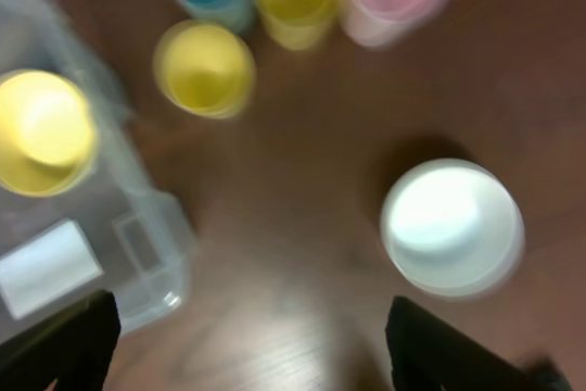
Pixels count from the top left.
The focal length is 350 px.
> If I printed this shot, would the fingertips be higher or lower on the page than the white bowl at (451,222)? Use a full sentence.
In the shot, the fingertips appear lower than the white bowl at (451,222).
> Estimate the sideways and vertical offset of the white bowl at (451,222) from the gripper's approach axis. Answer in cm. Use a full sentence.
Aligning the claw with the white bowl at (451,222) in the gripper's frame takes 21.1 cm to the right and 10.7 cm down.
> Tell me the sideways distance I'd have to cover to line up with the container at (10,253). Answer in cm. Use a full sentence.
The off-center distance of the container at (10,253) from the gripper centerline is 27.8 cm to the left.
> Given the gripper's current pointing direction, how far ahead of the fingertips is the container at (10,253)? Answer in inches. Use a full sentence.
Looking down the gripper's axis, the fingertips are behind the container at (10,253) by 10.5 in.
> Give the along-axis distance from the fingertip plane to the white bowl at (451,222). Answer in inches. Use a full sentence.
Counting only the direction the gripper points, the white bowl at (451,222) is ahead of the jaw tips by 9.8 in.
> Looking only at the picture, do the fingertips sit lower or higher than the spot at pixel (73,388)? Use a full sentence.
The fingertips are higher in the picture.
